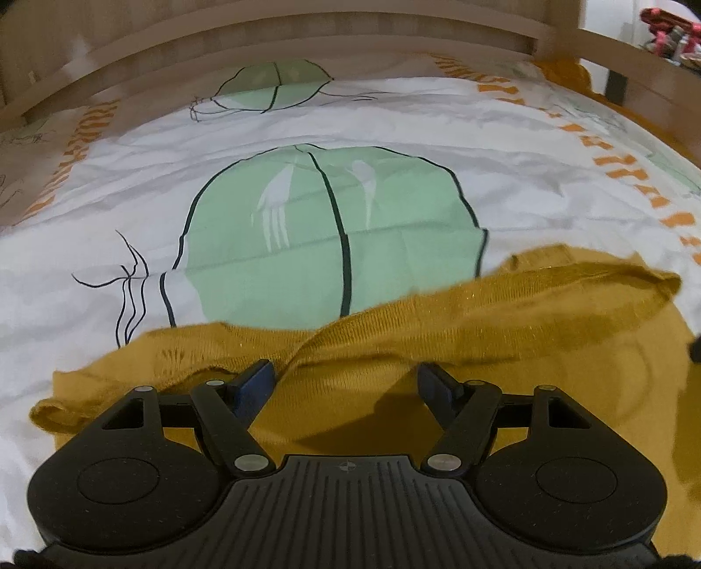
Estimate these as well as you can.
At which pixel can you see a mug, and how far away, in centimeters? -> This image doesn't seem to have a mug in it.
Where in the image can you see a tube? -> No tube in view, so I can't say.
The small mustard-yellow knit garment located at 504,332 is how far from the camera? Roughly is fine. -> 16cm or so.
